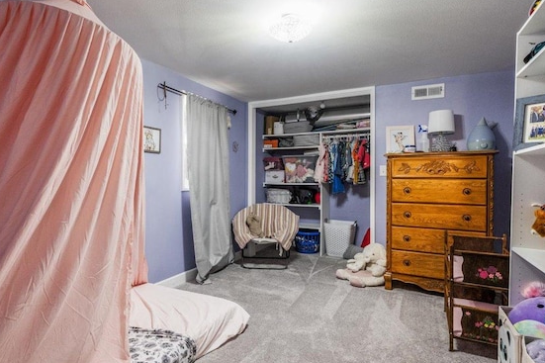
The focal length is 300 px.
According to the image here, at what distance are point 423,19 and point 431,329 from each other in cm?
229

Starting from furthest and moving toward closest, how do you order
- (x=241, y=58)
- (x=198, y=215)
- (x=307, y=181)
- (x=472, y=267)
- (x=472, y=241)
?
(x=307, y=181), (x=198, y=215), (x=241, y=58), (x=472, y=241), (x=472, y=267)

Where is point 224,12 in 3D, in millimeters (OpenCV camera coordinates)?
(-337, -1159, 2015)

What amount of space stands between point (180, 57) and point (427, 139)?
2.82m

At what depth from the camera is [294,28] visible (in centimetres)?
207

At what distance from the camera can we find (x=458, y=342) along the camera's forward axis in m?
2.13

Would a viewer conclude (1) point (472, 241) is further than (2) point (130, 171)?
Yes

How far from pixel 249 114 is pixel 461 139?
280cm

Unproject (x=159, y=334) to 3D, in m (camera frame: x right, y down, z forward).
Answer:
(-0.63, 0.86, 1.63)

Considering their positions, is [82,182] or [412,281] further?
[412,281]

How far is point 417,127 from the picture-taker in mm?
3676

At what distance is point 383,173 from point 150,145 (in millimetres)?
2801

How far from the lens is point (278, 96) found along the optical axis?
426 centimetres

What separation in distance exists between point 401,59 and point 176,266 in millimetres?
3169

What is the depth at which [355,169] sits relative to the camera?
4.12 metres

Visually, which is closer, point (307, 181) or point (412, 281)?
point (412, 281)

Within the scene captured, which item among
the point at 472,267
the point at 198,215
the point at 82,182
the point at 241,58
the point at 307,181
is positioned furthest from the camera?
the point at 307,181

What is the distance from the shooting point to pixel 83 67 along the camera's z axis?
0.93m

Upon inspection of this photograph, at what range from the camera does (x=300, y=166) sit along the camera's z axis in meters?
4.73

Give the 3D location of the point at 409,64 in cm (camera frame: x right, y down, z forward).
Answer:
(139, -119, 309)

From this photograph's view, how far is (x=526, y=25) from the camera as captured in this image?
156 cm

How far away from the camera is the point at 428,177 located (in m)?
3.01

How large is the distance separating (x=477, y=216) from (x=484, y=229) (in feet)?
0.43
